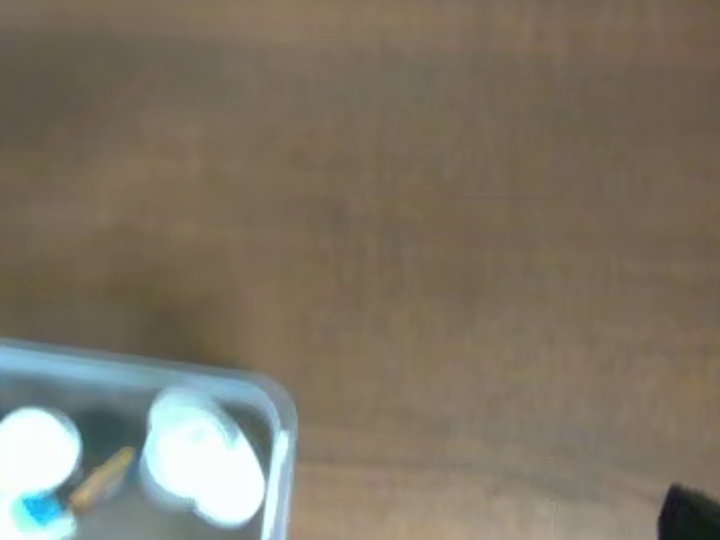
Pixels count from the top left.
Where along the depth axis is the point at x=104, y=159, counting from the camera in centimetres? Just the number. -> 40.2
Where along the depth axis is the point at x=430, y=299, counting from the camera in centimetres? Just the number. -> 39.4
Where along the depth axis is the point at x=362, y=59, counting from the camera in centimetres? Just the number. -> 43.4
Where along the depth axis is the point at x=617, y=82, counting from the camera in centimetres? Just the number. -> 44.3
